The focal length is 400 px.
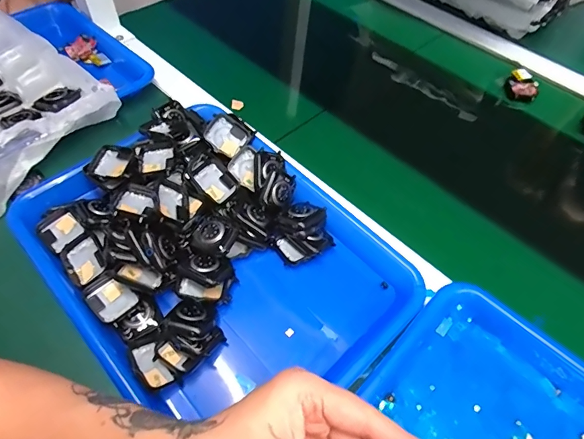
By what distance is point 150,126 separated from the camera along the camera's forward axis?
16.53 inches

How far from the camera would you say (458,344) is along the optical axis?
0.352m

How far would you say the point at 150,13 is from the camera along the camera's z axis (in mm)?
668

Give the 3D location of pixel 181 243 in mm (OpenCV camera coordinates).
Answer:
(-105, 22, 375)

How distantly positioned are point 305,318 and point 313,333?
0.046 ft

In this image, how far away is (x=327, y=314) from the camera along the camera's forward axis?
360 mm

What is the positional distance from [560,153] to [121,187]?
2.893 feet

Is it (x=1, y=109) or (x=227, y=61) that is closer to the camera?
(x=1, y=109)

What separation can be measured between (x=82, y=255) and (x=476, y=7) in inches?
26.46

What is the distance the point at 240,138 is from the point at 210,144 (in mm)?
34

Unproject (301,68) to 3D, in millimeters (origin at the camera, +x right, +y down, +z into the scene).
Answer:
(21, -362, 960)

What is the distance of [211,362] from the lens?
1.131ft

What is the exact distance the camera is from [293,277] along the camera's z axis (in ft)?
1.230

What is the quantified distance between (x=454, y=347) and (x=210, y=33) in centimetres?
72.8

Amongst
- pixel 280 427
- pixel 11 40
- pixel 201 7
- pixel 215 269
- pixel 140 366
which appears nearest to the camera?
pixel 280 427

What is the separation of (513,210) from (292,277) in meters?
0.779

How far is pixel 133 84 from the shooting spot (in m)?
0.485

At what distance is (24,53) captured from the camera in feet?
1.600

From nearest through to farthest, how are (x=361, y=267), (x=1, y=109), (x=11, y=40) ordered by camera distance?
(x=361, y=267)
(x=1, y=109)
(x=11, y=40)

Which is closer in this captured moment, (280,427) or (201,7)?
(280,427)

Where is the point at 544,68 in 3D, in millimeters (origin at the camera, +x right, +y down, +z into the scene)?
(373, -224, 607)

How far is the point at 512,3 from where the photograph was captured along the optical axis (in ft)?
1.936
